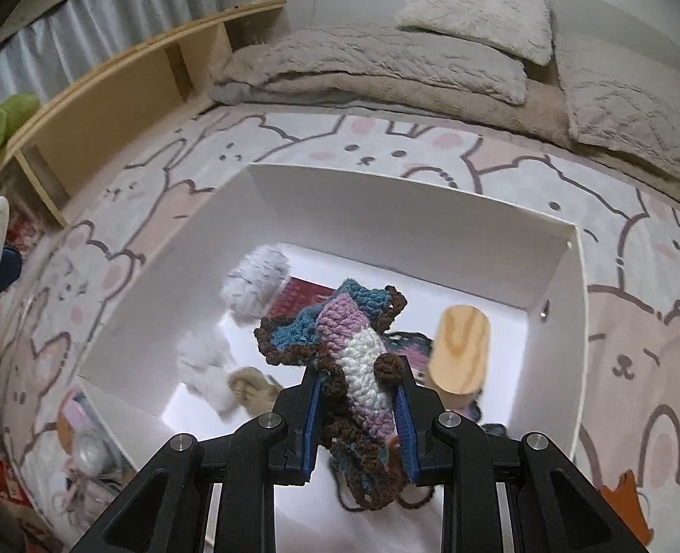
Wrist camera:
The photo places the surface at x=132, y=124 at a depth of 0.73 metres.
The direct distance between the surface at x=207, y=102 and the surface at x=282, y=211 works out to 0.76 metres.
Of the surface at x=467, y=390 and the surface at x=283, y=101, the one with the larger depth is the surface at x=283, y=101.
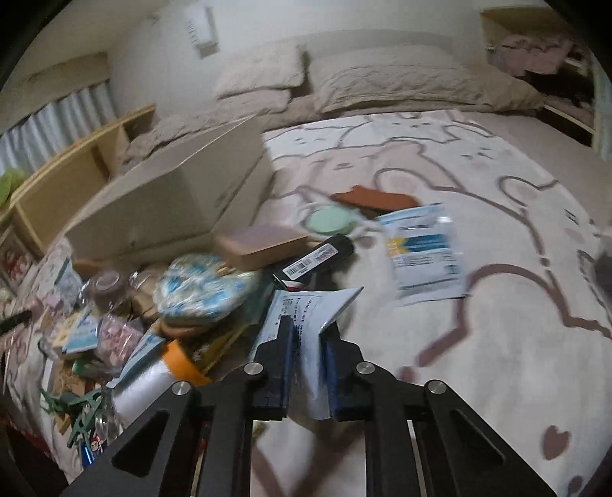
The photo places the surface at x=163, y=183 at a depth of 0.17 metres.
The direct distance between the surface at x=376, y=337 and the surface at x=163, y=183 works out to 0.22 metres.
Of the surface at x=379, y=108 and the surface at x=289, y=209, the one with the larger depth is the surface at x=379, y=108.
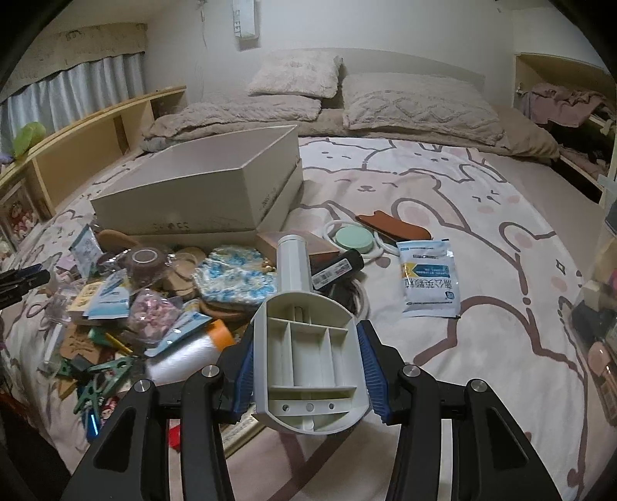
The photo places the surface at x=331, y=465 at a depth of 0.12 metres.
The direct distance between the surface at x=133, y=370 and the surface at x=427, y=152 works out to 0.82 metres.
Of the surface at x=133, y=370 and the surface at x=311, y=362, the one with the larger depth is the surface at x=133, y=370.
